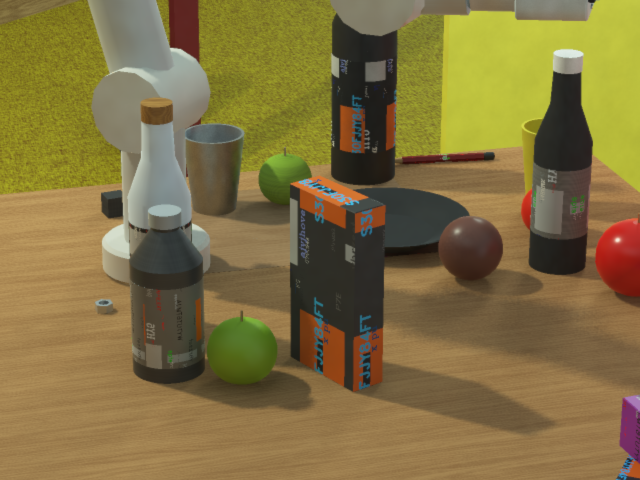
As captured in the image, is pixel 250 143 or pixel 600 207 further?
pixel 250 143

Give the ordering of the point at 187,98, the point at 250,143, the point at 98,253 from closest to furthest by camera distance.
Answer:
the point at 187,98 → the point at 98,253 → the point at 250,143

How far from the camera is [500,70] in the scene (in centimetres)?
376.3

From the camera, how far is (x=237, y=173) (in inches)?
84.14

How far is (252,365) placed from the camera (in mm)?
1719

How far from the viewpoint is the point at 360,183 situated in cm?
223.4

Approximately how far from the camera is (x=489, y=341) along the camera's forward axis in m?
1.838

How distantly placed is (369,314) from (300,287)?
81mm

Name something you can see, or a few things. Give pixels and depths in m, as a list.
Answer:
- bottle (561, 174): 1.948 m

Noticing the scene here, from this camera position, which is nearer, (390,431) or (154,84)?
(390,431)

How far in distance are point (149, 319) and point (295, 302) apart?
0.460 ft

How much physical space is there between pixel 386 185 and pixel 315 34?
3.915 metres

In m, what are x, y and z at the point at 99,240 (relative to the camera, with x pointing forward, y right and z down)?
(2.074, -0.240, 0.001)

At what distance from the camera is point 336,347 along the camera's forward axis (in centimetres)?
174.0

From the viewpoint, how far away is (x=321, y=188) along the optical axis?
172.5cm

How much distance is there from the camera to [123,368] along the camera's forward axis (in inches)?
70.08

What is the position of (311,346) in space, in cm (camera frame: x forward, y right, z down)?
(177.1, -0.8, 9.9)

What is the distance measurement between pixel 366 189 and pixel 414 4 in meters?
0.526
